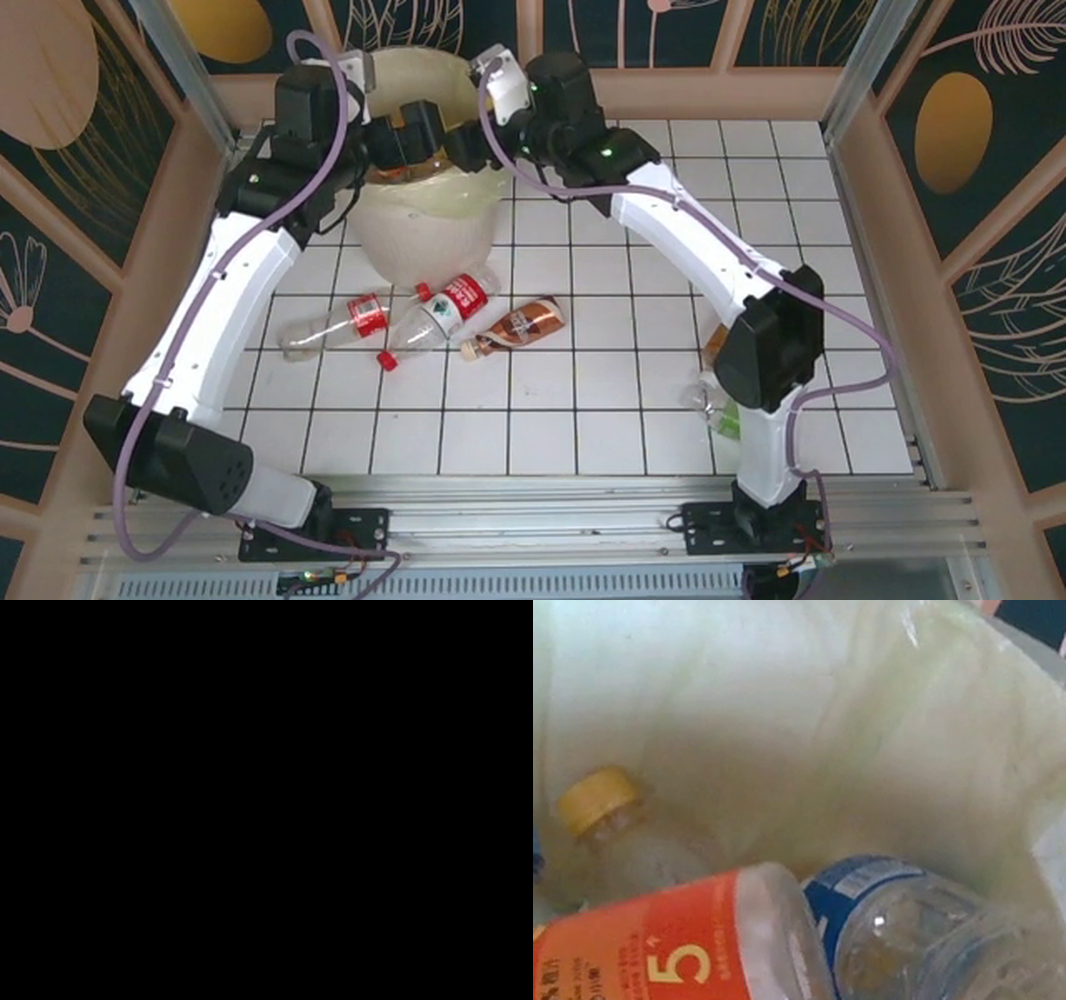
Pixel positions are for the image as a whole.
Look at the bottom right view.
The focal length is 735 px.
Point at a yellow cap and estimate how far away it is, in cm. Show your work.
Position in the image: (602, 799)
Endpoints: (561, 820), (630, 778)
Span in the image = √((630 − 561)² + (820 − 778)²) = 81 px
Real span ≈ 3.2 cm
Depth = focal length × real span ÷ span in the image = 735 × 3.2 ÷ 81 = 29.0 cm
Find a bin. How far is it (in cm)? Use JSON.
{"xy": [872, 652], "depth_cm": 26.3}
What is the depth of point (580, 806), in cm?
29.2
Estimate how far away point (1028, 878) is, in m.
0.255
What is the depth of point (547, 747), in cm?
28.1
